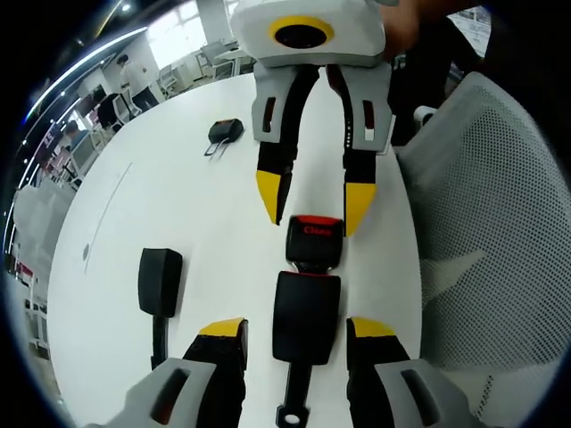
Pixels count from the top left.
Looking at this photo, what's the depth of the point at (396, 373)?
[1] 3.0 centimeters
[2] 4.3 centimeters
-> 2
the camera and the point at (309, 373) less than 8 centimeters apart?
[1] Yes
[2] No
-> 2
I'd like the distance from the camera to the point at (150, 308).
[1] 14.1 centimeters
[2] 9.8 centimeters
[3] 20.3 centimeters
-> 1
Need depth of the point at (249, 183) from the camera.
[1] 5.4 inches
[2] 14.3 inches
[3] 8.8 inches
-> 3
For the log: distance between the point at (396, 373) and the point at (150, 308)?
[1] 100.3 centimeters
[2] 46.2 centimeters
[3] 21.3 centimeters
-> 3
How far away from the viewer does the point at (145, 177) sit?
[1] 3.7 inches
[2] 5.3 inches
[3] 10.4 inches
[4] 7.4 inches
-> 3
